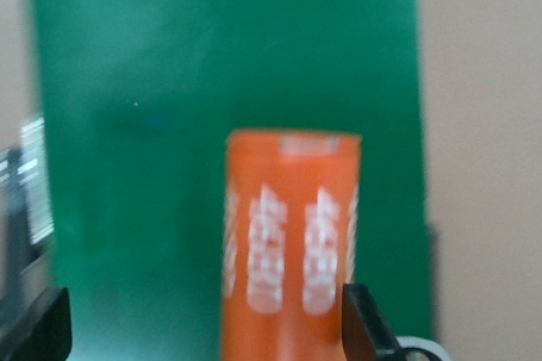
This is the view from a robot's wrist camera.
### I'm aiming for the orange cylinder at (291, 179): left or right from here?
Right

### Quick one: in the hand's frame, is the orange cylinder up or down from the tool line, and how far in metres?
Up 0.047m

